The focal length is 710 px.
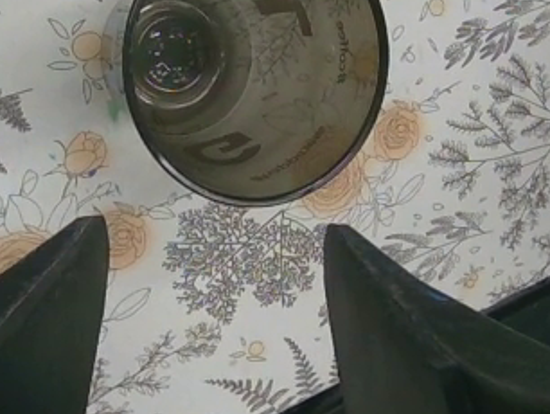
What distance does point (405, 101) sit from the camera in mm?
350

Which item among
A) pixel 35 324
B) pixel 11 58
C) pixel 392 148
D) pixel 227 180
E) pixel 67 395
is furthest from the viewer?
pixel 392 148

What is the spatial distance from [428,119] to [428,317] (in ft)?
0.91

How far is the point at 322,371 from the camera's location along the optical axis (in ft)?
1.19

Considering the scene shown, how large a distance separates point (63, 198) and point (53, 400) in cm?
19.2

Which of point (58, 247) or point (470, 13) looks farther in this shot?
point (470, 13)

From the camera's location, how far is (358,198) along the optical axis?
35.1 cm

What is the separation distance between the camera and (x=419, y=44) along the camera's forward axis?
1.138 feet

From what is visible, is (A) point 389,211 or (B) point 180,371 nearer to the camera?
(B) point 180,371

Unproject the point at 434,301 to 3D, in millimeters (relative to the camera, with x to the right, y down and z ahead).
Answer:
(22, 13, 102)

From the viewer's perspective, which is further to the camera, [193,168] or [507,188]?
[507,188]

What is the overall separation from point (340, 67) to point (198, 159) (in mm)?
60

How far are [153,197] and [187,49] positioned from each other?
2.55 inches

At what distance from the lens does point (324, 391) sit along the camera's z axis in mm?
368

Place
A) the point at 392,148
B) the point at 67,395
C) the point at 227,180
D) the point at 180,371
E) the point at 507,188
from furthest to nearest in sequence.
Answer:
the point at 507,188
the point at 392,148
the point at 180,371
the point at 227,180
the point at 67,395

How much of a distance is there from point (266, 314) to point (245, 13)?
5.62 inches

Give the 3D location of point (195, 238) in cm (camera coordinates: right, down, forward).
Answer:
(-3.6, 1.4, 31.6)

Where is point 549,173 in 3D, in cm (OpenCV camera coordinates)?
(15.2, -1.9, 40.3)

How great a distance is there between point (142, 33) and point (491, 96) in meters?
0.19

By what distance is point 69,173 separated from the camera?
285mm

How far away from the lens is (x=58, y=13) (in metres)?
0.27

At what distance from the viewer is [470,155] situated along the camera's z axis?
37.5cm

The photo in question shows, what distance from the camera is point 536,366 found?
0.08 m
